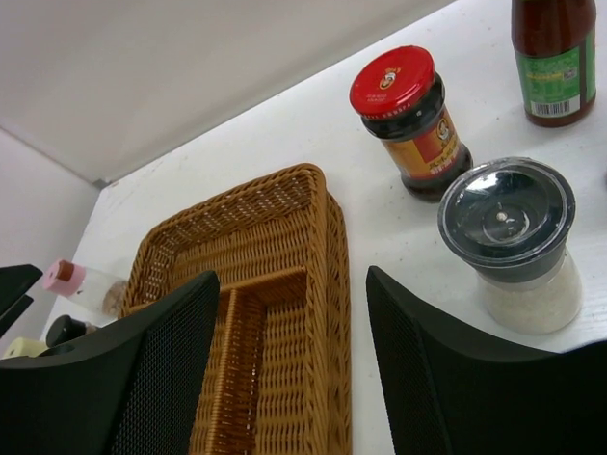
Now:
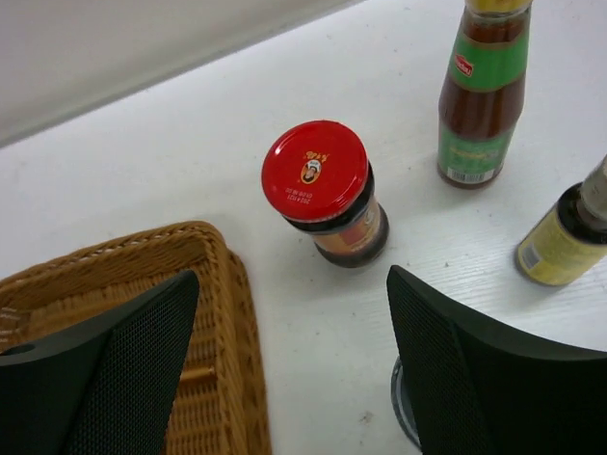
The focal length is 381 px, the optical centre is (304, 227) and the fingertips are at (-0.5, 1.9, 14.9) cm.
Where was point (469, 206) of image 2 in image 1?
[558, 142]
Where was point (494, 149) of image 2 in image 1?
[571, 66]
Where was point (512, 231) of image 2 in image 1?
[603, 158]
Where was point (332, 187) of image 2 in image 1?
[402, 87]
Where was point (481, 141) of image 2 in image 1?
[554, 55]
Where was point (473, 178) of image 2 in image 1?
[558, 109]
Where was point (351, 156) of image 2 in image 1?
[419, 66]
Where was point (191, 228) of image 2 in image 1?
[298, 169]
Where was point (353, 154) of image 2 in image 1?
[421, 64]
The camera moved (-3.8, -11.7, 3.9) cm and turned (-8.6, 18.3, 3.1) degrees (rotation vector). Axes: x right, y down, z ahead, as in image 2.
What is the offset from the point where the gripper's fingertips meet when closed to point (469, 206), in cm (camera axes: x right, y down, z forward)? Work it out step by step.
Same point in image 1: (558, 142)
Lens distortion: small
With the camera's turn undone = (558, 142) rotated by (8.6, -18.3, -3.1) degrees = (410, 86)
Parallax in y = 86 − 206 = -120 px
Pixels from centre = 86 − 227 = -141 px
Depth = (focal length × move down − pixels from centre × move ahead) / parallax = (381 × (-11.7) − (-141) × 3.9) / (-120) = (-4457.7 − (-549.9)) / (-120) = -3907.8 / (-120) = 32.6 cm
Right of the camera ≈ 14.3 cm
Down from the camera ≈ -1.8 cm
From the fingertips = (right, down, depth) − fingertips = (14.3, -1.8, 32.6) − (-0.5, 1.9, 14.9) = (14.8, -3.7, 17.7) cm
Is that point where the fingertips would close? no
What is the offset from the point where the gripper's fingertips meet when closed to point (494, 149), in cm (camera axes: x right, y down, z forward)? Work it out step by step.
Same point in image 1: (571, 66)
Lens distortion: small
With the camera's turn undone = (571, 66) rotated by (8.6, -18.3, -3.1) degrees = (421, 14)
Parallax in y = 14 − 149 = -135 px
Pixels from centre = 14 − 227 = -213 px
Depth = (focal length × move down − pixels from centre × move ahead) / parallax = (381 × (-11.7) − (-213) × 3.9) / (-135) = (-4457.7 − (-830.7)) / (-135) = -3627 / (-135) = 26.9 cm
Right of the camera ≈ 13.6 cm
Down from the camera ≈ -5.6 cm
From the fingertips = (right, down, depth) − fingertips = (13.6, -5.6, 26.9) − (-0.5, 1.9, 14.9) = (14.1, -7.5, 12.0) cm
Is that point where the fingertips would close? no
